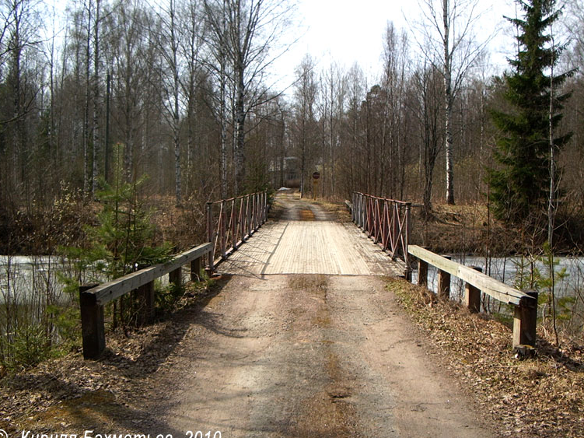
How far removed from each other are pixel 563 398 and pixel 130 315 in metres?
4.42

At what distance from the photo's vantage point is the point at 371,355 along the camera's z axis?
4540mm

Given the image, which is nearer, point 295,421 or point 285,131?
point 295,421

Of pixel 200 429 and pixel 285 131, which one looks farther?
pixel 285 131

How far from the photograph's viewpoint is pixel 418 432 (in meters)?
3.06

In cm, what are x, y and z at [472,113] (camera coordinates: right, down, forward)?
(1383, -804, 3694)

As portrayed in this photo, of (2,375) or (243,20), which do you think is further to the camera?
(243,20)

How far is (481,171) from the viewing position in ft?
57.3

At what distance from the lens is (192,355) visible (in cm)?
457

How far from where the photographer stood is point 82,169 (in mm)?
26837

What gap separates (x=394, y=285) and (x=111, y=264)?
13.5ft

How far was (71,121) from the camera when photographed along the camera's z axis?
36.9m

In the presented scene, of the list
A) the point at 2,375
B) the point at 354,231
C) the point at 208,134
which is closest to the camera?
the point at 2,375

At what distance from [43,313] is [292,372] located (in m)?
4.23

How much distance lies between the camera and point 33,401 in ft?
11.5

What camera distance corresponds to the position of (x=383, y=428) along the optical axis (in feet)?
10.2

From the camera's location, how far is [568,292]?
380 inches

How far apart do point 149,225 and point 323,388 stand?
3.11 m

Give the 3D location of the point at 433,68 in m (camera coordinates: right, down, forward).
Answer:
(5.92, -6.28, 20.18)

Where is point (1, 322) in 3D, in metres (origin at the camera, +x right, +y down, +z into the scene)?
(-3.95, 1.40, 6.55)

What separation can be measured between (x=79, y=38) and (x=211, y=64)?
8483 millimetres

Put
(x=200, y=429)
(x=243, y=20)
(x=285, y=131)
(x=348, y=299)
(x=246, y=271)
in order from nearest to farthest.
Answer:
(x=200, y=429) < (x=348, y=299) < (x=246, y=271) < (x=243, y=20) < (x=285, y=131)

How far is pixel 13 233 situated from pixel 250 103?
12075 mm
